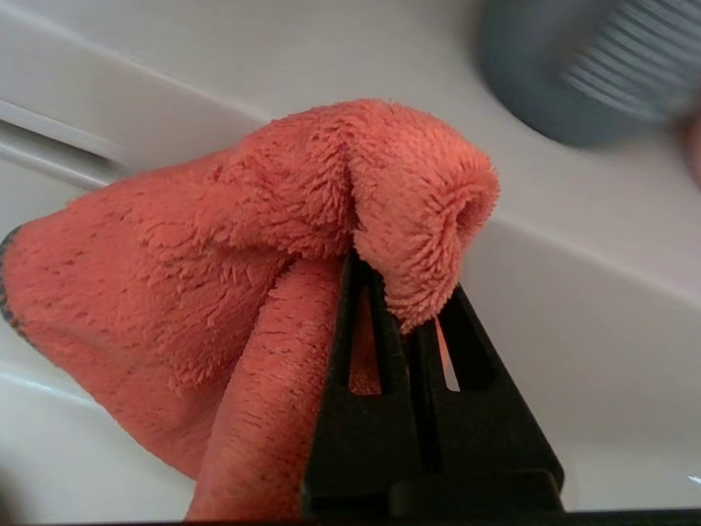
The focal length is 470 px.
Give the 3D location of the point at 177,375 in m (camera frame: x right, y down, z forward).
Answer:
(-0.045, 0.030, 0.124)

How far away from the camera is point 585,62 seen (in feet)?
0.42

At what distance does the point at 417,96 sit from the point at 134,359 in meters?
0.11

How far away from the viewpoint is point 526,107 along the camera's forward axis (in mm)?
143

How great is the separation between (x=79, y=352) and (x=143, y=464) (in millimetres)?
63

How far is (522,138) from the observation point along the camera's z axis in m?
0.14

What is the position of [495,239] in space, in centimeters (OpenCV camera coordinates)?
(4.0, -0.6, 12.8)

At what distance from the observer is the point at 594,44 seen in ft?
0.41

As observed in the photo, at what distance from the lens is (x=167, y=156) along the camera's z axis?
12.9 cm

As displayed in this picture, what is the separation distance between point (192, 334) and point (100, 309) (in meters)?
0.02

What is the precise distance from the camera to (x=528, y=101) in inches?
5.59

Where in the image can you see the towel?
(198, 292)

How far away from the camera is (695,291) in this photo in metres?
0.12

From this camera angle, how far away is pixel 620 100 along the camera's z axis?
0.436 ft

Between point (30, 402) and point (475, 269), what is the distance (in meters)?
0.16
